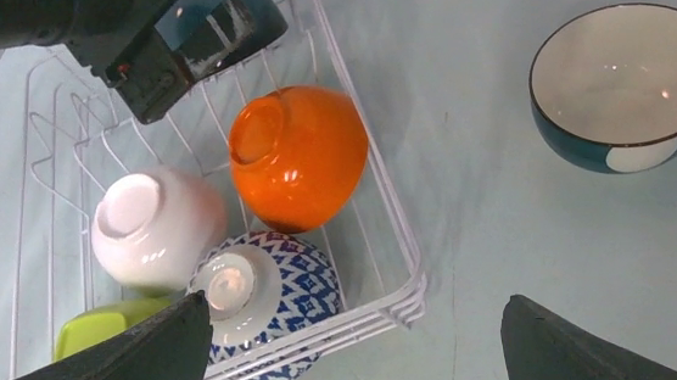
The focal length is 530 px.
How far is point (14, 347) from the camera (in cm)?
46.6
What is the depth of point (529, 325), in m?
0.126
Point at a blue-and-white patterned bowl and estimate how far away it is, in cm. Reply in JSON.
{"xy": [267, 277], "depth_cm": 33.8}
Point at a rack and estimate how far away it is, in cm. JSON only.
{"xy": [88, 144], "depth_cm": 56.7}
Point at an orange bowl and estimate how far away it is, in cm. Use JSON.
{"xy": [300, 143], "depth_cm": 35.4}
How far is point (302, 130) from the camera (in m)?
0.355
